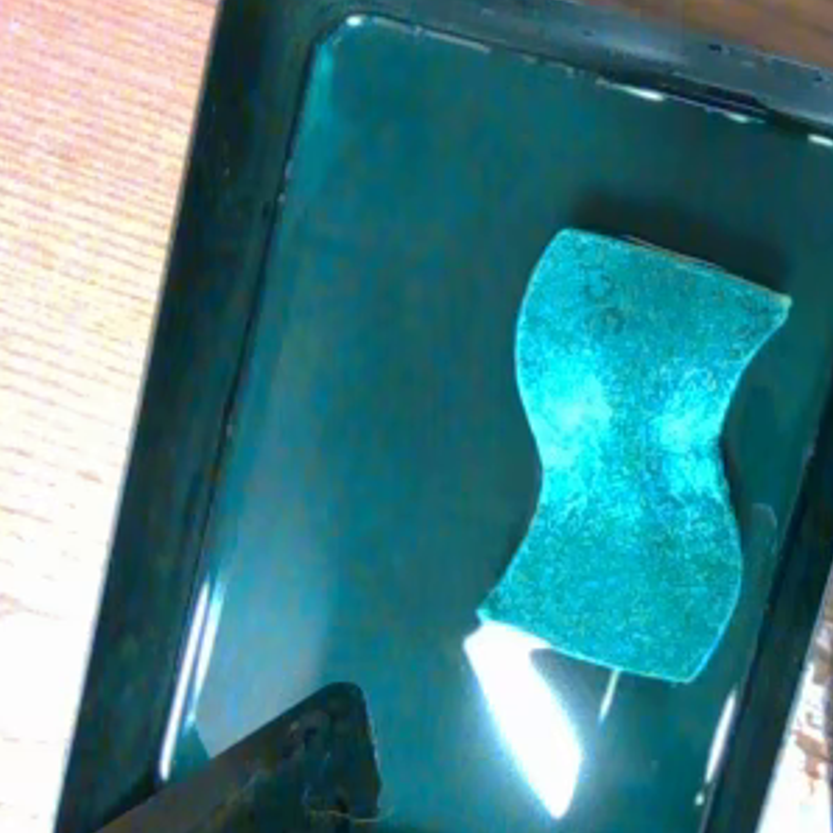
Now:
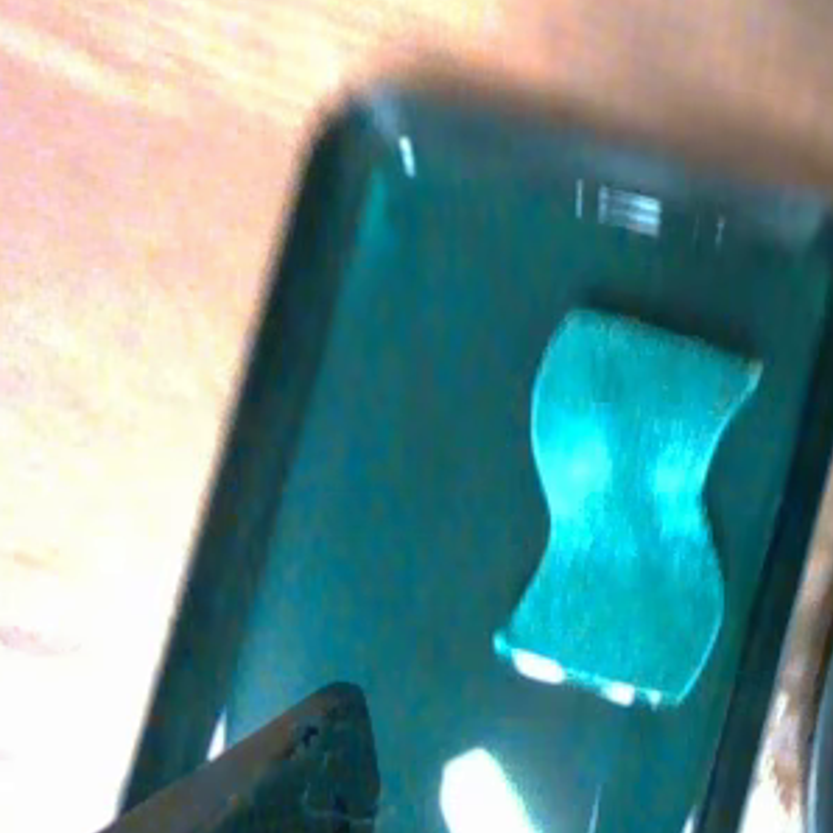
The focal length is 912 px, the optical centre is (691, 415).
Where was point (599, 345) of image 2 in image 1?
[595, 269]
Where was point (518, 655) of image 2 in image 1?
[506, 632]
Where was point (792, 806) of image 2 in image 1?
[820, 784]
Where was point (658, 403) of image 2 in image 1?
[666, 339]
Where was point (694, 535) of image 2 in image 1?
[708, 493]
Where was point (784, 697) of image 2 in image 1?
[813, 668]
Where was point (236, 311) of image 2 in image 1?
[164, 221]
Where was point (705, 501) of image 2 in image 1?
[722, 454]
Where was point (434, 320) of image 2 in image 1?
[400, 231]
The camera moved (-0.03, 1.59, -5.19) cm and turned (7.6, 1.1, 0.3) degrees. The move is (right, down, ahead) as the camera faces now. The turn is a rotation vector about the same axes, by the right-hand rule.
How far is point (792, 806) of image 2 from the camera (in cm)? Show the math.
Same point in image 1: (820, 784)
Lens distortion: small
Without the rotation = (820, 784) rotated by (-7.6, -1.1, -0.3) degrees = (812, 932)
Parallax in y = 932 - 806 = 126 px
Pixels from centre = 932 - 415 = 517 px
Depth = (focal length * move down - pixels from centre * move ahead) / parallax = (912 * 1.59 - 517 * (-5.19)) / 126 = (1450.08 - (-2683.23)) / 126 = 4133.31 / 126 = 32.8 cm
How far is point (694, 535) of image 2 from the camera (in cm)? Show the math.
Same point in image 1: (708, 493)
Lens distortion: small
Without the rotation = (708, 493) rotated by (-7.6, -1.1, -0.3) degrees = (691, 617)
Parallax in y = 617 - 535 = 82 px
Pixels from centre = 617 - 415 = 202 px
Depth = (focal length * move down - pixels from centre * move ahead) / parallax = (912 * 1.59 - 202 * (-5.19)) / 82 = (1450.08 - (-1048.38)) / 82 = 2498.46 / 82 = 30.5 cm
